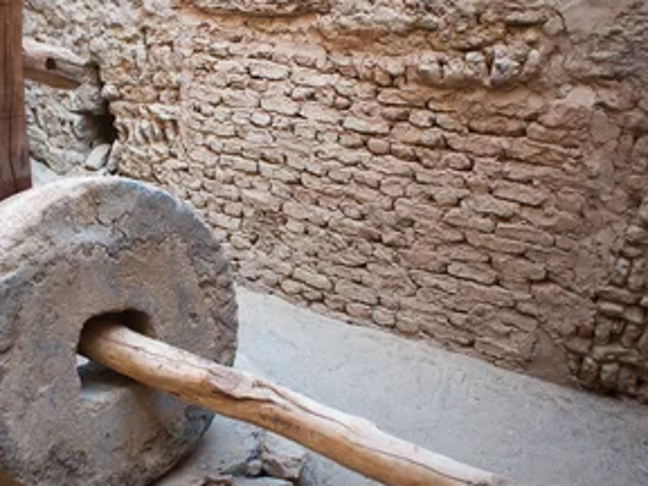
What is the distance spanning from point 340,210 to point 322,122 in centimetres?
58

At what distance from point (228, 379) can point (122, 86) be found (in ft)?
12.9

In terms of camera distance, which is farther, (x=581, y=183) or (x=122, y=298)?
(x=581, y=183)

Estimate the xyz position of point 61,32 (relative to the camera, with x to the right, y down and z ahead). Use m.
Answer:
(-2.25, -1.81, 6.09)

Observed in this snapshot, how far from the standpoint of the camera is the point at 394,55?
14.8 feet

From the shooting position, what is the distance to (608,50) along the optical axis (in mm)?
3931

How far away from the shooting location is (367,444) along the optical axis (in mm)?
2430

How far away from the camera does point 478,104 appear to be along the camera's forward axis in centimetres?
432

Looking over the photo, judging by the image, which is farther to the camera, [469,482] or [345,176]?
[345,176]

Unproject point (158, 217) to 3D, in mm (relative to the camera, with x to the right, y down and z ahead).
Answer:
(-641, -101, 2810)

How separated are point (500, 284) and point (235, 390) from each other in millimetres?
2367

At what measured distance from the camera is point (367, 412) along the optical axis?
4116mm

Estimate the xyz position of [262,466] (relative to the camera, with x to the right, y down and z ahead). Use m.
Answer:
(-0.27, 0.96, 3.19)

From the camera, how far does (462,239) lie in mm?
4538

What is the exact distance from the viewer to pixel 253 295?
5.39 metres

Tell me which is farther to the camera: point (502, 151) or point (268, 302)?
point (268, 302)

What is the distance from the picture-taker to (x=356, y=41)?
463 centimetres

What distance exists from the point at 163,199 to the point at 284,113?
2289mm

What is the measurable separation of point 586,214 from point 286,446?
6.72ft

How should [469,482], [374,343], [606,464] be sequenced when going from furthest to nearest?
1. [374,343]
2. [606,464]
3. [469,482]

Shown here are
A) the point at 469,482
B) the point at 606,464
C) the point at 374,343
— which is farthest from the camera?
the point at 374,343

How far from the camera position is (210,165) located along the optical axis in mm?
5437

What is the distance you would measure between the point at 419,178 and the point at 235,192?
4.72ft
